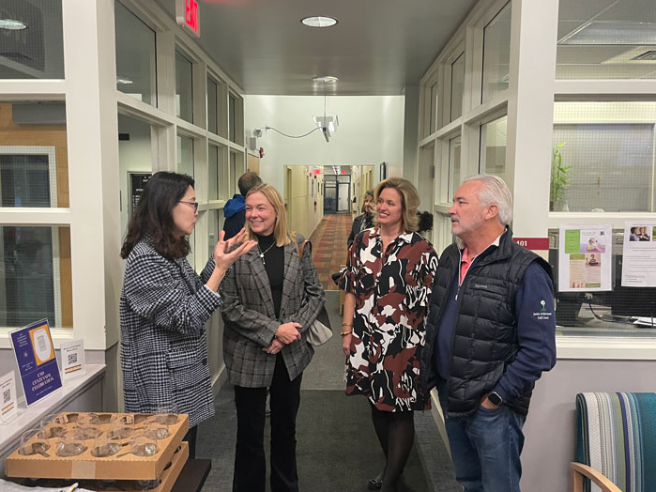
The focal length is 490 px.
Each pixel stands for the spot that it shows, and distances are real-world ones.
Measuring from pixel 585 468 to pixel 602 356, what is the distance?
489 millimetres

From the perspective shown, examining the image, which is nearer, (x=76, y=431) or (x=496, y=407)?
(x=76, y=431)

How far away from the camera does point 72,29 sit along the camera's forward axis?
2.12 metres

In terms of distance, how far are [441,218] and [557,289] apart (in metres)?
2.10

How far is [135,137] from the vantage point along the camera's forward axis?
315 centimetres

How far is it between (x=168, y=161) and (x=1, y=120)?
3.45 feet

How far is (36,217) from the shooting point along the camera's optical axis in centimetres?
223

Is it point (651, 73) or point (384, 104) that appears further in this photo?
point (384, 104)

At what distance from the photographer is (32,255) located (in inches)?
91.4

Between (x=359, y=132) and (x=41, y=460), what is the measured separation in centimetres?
772

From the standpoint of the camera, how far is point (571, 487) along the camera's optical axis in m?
2.21

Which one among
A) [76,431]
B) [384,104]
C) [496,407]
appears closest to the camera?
[76,431]

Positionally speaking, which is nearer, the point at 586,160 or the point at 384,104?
the point at 586,160

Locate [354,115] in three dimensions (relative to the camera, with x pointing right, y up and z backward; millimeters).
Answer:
(458, 2273, -8524)

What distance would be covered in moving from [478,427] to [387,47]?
292 centimetres

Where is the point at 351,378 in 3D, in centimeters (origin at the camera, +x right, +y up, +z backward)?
(12, -69, -254)

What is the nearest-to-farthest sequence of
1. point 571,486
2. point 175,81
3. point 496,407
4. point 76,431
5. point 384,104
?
1. point 76,431
2. point 496,407
3. point 571,486
4. point 175,81
5. point 384,104

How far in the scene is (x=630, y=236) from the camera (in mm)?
2242

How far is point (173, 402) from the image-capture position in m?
1.91

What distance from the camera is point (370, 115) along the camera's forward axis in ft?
27.9

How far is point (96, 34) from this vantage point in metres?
2.11

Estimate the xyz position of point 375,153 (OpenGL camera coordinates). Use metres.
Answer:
(0.84, 1.62, -8.54)

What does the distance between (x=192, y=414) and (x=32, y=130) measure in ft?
4.97
